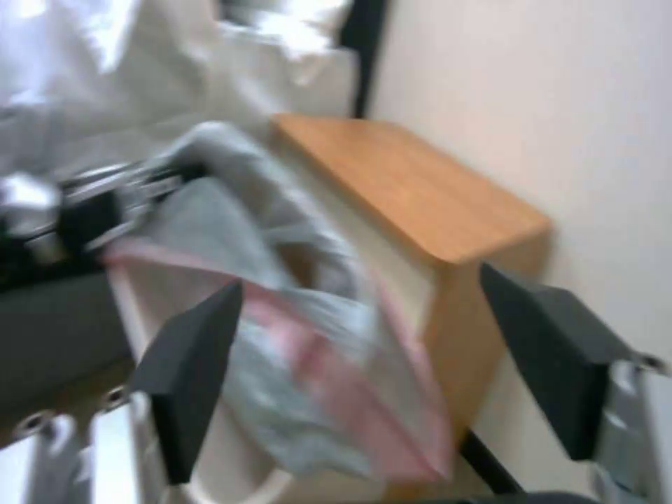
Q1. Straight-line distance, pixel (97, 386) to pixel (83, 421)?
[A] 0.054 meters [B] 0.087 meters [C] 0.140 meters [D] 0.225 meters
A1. [A] 0.054 meters

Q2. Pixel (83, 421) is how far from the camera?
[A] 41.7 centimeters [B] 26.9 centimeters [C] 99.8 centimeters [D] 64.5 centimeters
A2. [D] 64.5 centimeters

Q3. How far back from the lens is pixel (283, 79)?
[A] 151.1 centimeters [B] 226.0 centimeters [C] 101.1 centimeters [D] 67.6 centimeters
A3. [D] 67.6 centimeters

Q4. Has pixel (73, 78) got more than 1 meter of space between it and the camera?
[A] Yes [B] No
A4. [B] No

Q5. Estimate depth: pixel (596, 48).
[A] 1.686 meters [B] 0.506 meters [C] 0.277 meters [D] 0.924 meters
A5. [B] 0.506 meters

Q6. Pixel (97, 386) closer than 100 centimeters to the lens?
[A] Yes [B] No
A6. [A] Yes

